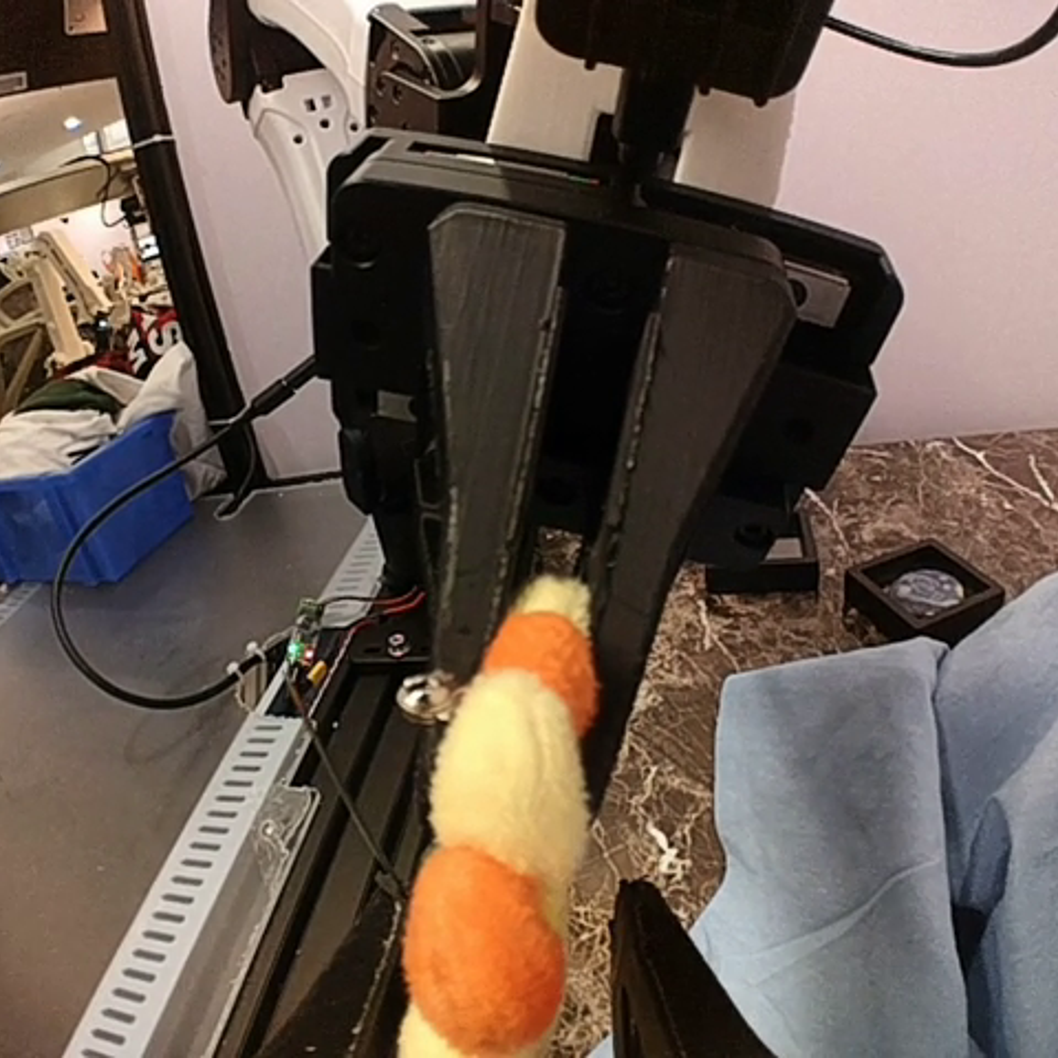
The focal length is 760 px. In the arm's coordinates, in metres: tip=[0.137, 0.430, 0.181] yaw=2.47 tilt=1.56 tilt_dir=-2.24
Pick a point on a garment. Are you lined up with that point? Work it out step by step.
Garment: pixel (1034, 776)
Going straight down, the gripper lands at: (521, 914)
Offset right in the image ≈ 0.137 m
Offset up in the image ≈ 0.060 m
Image right, in the arm's axes = (cos(yaw), sin(yaw)) = (cos(2.47), sin(2.47)) = (-0.783, 0.622)
Image up, in the arm's axes = (-sin(yaw), cos(yaw)) = (-0.622, -0.783)
Move = offset right · image right + offset up · image up = 0.137 · (-0.783, 0.622) + 0.060 · (-0.622, -0.783) = (-0.145, 0.038) m
New position = tip + move = (0.137, 0.430) + (-0.145, 0.038) = (-0.008, 0.468) m
Distance to move = √((-0.145)² + 0.038²) = 0.150 m
Lined up (within 0.02 m)? 0.150 ≥ 0.02, so no
